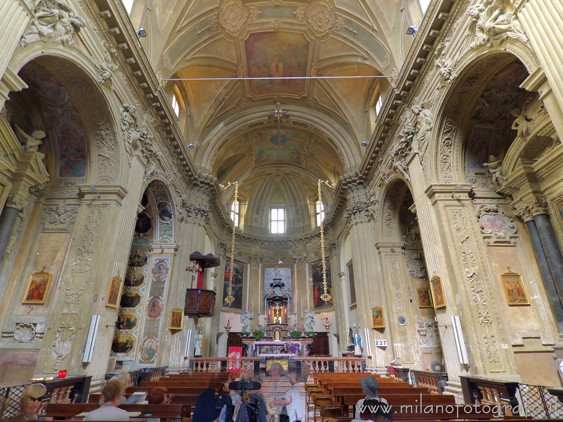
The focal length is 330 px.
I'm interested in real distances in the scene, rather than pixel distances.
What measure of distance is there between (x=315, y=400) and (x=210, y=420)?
257 cm

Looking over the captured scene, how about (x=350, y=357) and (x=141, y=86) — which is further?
(x=350, y=357)

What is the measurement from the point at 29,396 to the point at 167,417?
1.53 meters

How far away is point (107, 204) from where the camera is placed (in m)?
8.70

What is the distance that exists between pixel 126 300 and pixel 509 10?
14.1 metres

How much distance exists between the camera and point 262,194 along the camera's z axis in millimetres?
26266

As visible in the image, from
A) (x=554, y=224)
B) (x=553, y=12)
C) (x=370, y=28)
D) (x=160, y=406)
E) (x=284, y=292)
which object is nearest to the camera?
(x=160, y=406)

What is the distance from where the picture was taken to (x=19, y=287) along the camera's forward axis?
7867 mm

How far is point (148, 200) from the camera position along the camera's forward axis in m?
13.1

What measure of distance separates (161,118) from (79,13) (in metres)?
4.69

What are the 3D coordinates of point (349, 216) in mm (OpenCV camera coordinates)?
(3436, 266, 16484)

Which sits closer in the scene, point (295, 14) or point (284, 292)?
point (295, 14)

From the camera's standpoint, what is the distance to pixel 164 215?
13766mm

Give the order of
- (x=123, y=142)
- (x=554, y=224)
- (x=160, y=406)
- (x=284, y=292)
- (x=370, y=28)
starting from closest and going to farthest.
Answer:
1. (x=160, y=406)
2. (x=554, y=224)
3. (x=123, y=142)
4. (x=370, y=28)
5. (x=284, y=292)

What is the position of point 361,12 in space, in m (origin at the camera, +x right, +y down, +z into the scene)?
(3.27, -8.14, 13.38)

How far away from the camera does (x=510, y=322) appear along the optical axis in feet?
24.8

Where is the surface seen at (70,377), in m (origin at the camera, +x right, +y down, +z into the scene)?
(-4.27, 3.37, 6.61)

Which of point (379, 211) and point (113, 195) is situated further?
point (379, 211)

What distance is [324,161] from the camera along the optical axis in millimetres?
22141

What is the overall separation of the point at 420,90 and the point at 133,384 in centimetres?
1220

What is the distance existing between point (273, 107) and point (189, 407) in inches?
657

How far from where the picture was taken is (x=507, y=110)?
339 inches

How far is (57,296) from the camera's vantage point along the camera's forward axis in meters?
7.72
